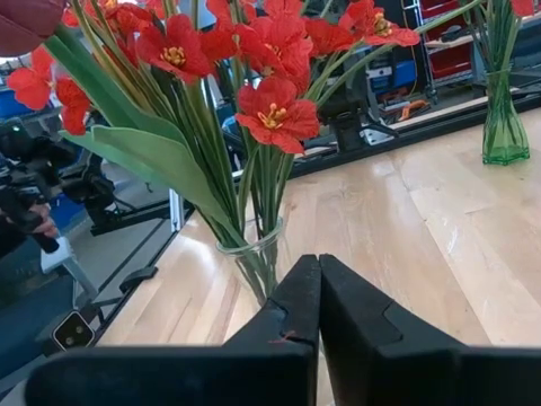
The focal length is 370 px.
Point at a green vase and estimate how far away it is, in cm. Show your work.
Position in the image: (505, 146)
Endpoints: (506, 70), (506, 165)
Apparent size = 165 - 70 = 95 px
Real size ≈ 12.8 cm
Distance = focal length * real size / apparent size = 370 * 12.8 / 95 = 49.9 cm
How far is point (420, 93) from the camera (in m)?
3.586
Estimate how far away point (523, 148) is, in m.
0.499
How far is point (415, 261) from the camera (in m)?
0.384
